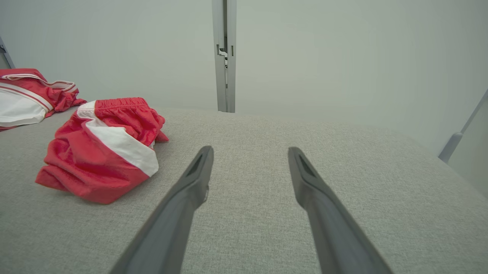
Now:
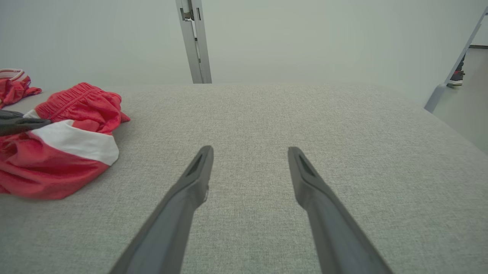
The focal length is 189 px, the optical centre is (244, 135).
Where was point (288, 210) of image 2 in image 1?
[311, 243]
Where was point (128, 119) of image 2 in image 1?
[166, 139]
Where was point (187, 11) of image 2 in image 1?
[222, 48]
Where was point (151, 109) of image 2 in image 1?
[187, 133]
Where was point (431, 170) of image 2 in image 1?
[444, 220]
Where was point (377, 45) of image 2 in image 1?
[394, 92]
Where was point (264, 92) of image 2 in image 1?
[287, 128]
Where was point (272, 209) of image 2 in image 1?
[296, 240]
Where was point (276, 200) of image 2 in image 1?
[300, 232]
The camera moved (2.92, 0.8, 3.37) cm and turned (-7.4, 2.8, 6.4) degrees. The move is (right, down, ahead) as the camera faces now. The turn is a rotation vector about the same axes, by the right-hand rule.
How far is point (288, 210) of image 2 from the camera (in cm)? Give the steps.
Match in image 1: (311, 243)
Lens distortion: small
Corrected for the turn = (311, 243) rotated by (7.4, -2.8, -6.4) degrees = (307, 204)
Disparity in x = 307 - 288 = 19 px
Pixels from centre = 307 - 244 = 63 px
Depth = (focal length * move right - pixels from centre * move ahead) / disparity = (189 * 2.92 - 63 * 3.37) / 19 = (551.88 - 212.31) / 19 = 339.57 / 19 = 17.9 cm
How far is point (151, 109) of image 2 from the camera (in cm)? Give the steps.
Match in image 1: (187, 133)
Lens distortion: small
Corrected for the turn = (187, 133) rotated by (7.4, -2.8, -6.4) degrees = (175, 115)
Disparity in x = 175 - 151 = 24 px
Pixels from centre = 175 - 244 = -69 px
Depth = (focal length * move right - pixels from centre * move ahead) / disparity = (189 * 2.92 - (-69) * 3.37) / 24 = (551.88 - (-232.53)) / 24 = 784.41 / 24 = 32.7 cm
